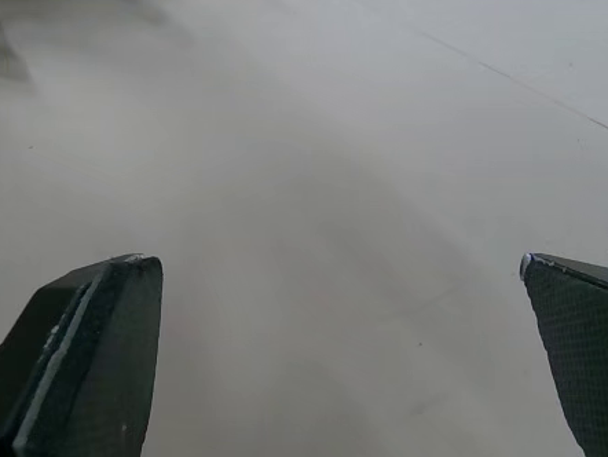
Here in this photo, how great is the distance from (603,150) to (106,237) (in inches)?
7.81

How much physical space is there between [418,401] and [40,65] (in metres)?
0.218

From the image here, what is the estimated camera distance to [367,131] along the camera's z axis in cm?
22.1

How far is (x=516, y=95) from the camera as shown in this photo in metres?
0.253

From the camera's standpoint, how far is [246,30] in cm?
28.0

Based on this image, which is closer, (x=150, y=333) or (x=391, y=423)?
(x=150, y=333)

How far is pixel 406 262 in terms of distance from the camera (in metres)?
0.169

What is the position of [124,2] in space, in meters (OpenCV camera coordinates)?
(-0.101, -0.127, 0.294)

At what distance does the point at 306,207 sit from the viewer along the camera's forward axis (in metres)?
0.184

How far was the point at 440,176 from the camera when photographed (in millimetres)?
202

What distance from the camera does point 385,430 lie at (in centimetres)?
12.7

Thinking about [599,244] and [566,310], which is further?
[599,244]

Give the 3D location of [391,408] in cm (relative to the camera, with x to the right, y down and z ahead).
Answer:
(2.1, 4.3, 13.1)

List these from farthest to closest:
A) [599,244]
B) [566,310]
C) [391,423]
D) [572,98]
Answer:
[572,98] > [599,244] > [391,423] > [566,310]

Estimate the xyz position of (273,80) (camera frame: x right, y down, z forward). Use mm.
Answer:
(-14, -68, 245)

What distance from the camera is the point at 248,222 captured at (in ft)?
0.578

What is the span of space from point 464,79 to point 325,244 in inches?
5.44

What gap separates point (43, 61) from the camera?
243mm

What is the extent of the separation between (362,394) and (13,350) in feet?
0.298

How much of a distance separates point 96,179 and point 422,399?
13.0 cm

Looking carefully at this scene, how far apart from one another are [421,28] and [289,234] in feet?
0.609

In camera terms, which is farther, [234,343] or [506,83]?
[506,83]

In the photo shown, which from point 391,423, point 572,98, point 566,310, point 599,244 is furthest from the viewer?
point 572,98
